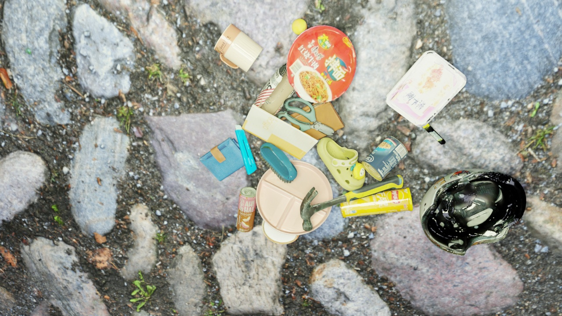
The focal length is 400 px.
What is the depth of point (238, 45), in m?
1.048
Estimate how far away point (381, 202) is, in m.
1.196
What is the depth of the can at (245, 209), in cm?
132.0
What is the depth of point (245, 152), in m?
1.213
